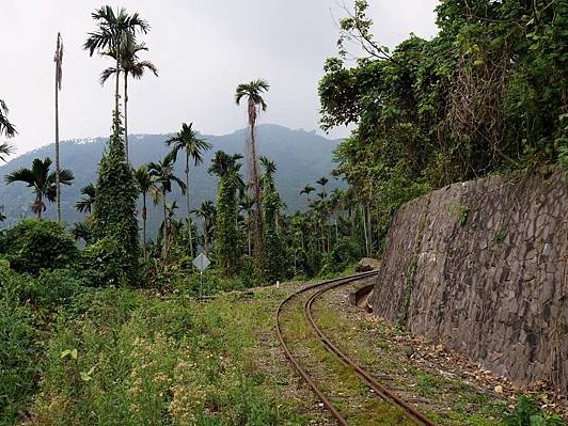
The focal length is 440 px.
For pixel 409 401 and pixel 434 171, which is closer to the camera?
pixel 409 401

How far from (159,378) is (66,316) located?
557cm

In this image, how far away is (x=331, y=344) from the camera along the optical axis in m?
10.1

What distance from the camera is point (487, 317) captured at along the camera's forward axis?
28.4 feet

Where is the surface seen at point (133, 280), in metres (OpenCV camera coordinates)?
(-6.86, 3.07, 19.98)

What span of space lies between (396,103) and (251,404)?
39.6 feet

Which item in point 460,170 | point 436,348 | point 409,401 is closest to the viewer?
point 409,401

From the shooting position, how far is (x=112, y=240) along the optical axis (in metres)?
17.9

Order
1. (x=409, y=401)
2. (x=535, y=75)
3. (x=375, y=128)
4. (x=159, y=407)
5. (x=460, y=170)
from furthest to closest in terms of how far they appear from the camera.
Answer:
(x=375, y=128), (x=460, y=170), (x=535, y=75), (x=409, y=401), (x=159, y=407)

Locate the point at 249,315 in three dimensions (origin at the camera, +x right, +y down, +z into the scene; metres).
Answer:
(-1.15, 3.39, 14.54)

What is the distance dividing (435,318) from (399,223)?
6.03 metres

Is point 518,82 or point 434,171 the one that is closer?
point 518,82

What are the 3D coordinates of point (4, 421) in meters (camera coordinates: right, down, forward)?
(-2.88, 2.15, 4.49)

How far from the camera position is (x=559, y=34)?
7.71 meters

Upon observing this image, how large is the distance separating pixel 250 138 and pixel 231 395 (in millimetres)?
26979

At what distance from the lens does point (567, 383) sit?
247 inches

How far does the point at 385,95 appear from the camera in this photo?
611 inches

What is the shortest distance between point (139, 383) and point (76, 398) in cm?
138

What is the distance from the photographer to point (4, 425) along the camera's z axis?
4406 millimetres

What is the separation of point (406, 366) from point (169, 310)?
20.4ft

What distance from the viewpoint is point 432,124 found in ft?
47.1

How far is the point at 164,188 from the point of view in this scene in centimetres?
3781

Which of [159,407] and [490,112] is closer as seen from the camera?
[159,407]
